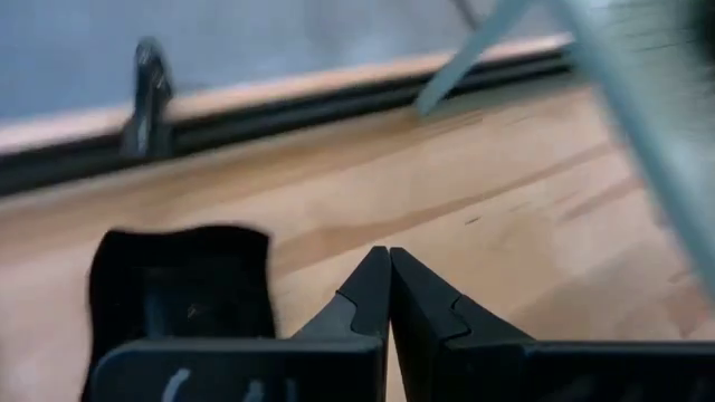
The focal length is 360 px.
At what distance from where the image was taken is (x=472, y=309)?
6.8cm

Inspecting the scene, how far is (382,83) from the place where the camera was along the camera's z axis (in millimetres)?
297

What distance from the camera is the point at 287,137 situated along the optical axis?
0.893 ft

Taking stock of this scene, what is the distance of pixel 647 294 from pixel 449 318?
362mm

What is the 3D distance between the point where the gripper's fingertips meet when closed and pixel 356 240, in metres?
0.15

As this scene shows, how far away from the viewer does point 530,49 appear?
0.36 metres

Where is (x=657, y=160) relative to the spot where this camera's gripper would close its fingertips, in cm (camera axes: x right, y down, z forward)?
(11.5, -3.7, 4.1)

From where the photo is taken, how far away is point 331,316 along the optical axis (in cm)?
6.4

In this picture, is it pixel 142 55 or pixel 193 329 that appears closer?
pixel 193 329

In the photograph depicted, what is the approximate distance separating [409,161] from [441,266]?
88mm

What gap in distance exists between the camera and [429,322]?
0.07 metres

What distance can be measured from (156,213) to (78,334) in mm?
77

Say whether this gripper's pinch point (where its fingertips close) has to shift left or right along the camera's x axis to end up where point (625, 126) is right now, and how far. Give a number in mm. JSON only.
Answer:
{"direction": "right", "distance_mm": 106}

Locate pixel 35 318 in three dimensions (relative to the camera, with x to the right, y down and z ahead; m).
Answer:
(-0.175, 0.062, 0.193)

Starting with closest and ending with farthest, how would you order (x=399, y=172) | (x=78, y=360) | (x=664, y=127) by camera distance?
(x=664, y=127) → (x=78, y=360) → (x=399, y=172)

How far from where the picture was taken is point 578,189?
1.124ft

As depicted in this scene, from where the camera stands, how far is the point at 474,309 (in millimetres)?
68

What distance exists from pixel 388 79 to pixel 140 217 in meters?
0.21

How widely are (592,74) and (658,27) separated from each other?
59 millimetres

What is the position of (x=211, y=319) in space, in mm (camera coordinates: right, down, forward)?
(-85, 67, 207)

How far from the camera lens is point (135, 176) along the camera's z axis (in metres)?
0.23

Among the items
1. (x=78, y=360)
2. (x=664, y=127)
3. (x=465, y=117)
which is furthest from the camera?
(x=465, y=117)

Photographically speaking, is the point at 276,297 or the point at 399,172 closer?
the point at 276,297

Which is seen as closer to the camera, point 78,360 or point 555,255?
point 78,360

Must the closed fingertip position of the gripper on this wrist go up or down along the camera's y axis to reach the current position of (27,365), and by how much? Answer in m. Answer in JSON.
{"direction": "down", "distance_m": 0.065}

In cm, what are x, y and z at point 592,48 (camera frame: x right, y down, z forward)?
(10.5, -7.0, 16.1)

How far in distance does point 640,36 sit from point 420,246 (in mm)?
177
